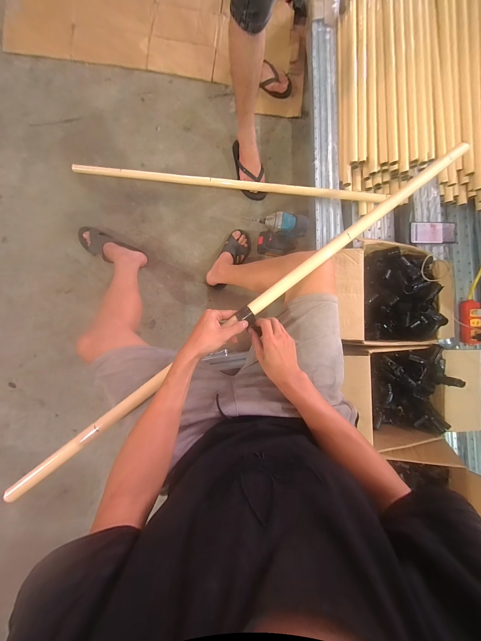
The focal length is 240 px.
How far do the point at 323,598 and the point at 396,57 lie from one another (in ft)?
4.20

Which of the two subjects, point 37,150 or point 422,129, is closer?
point 422,129

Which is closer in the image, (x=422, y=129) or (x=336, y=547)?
(x=336, y=547)

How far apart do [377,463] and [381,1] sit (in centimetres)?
136.4

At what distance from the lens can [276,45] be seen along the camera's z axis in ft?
2.92

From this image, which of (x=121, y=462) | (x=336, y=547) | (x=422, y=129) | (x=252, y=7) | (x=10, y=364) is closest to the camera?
(x=336, y=547)

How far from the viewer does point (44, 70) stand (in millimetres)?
913

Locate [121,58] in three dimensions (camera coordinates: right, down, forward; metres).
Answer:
(-0.477, -1.055, 0.922)

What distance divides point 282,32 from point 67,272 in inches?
50.23

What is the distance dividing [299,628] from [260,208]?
1.04 meters

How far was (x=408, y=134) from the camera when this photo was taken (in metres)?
0.72

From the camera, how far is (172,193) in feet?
3.08

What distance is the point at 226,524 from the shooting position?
25.8 centimetres

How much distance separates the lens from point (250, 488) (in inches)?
11.57

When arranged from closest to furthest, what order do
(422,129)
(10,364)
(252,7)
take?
(252,7) → (422,129) → (10,364)

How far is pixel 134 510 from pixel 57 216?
3.461ft

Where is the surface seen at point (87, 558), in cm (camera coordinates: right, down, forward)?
(-15.3, 23.7, 25.0)

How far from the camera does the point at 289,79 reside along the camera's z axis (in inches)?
34.95

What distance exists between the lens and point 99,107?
918 millimetres

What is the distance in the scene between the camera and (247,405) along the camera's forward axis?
0.46m

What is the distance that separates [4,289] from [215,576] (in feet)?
3.80

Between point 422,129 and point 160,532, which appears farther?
point 422,129

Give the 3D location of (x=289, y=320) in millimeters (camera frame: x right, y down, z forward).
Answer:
(109, -2, 509)
